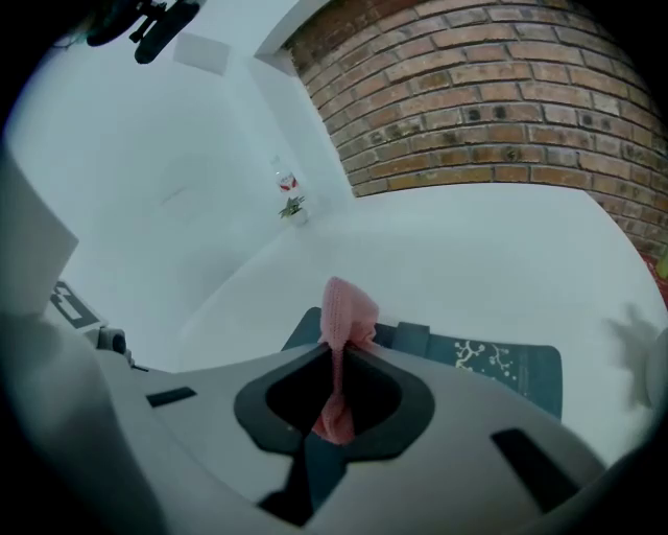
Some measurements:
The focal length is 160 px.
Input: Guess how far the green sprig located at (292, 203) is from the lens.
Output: 43.8 cm
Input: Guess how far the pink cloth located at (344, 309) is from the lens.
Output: 10.1 cm
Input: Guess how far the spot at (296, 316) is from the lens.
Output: 18.4 cm
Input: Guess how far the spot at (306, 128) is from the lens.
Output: 47.4 cm
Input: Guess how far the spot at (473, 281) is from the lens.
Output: 11.9 cm
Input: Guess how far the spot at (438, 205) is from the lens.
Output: 24.1 cm
